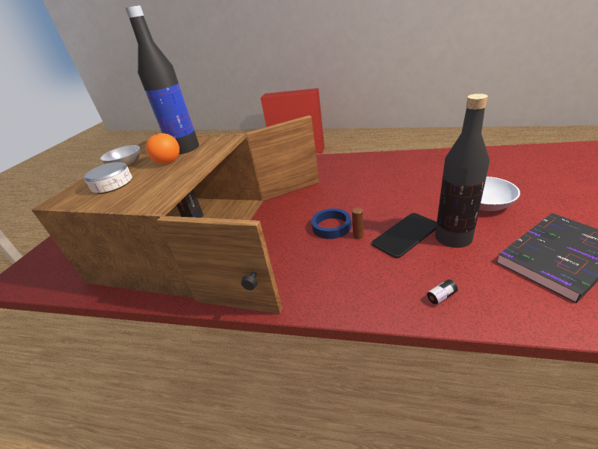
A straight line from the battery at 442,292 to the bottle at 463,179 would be 21 centimetres long.
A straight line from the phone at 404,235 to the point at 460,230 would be 12 centimetres long.
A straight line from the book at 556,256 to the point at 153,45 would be 90 centimetres long.
